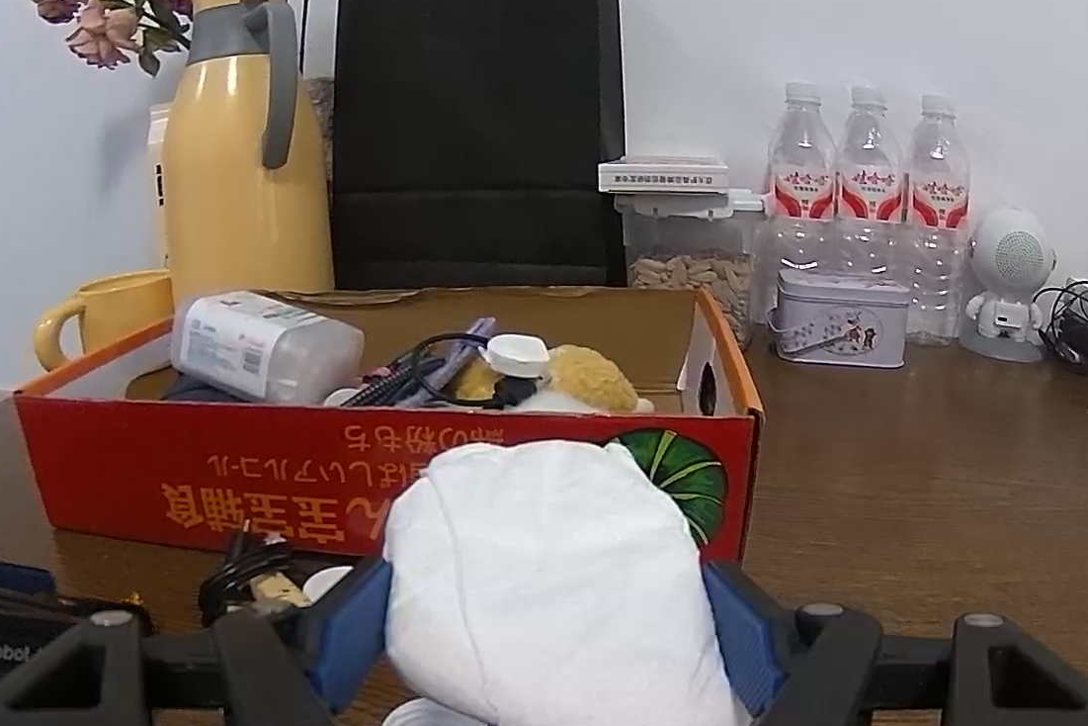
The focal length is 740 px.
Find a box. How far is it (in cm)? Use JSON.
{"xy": [122, 460], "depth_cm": 27.9}
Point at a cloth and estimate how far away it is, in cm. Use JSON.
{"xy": [549, 607], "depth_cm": 12.7}
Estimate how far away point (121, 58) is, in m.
0.561
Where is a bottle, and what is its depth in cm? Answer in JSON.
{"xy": [940, 169], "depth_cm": 55.9}
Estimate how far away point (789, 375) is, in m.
0.524
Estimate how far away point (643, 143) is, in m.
0.666
